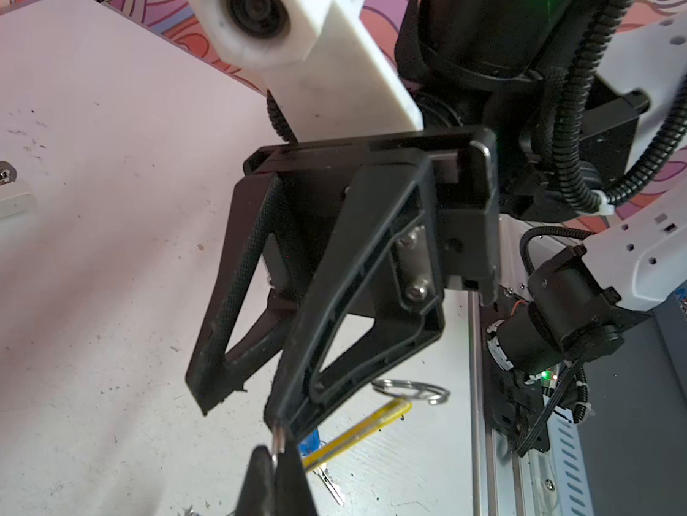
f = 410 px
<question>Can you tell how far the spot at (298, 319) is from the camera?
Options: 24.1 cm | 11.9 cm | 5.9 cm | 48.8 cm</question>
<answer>11.9 cm</answer>
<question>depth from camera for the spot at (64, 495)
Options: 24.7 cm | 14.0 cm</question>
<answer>24.7 cm</answer>
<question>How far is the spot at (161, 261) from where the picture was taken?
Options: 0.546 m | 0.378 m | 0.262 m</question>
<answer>0.378 m</answer>
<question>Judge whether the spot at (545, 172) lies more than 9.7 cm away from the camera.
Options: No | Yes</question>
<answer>Yes</answer>
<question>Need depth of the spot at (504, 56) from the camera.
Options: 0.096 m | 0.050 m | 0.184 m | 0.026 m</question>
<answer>0.184 m</answer>
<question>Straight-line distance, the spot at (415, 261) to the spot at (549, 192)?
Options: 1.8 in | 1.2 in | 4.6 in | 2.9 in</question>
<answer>4.6 in</answer>
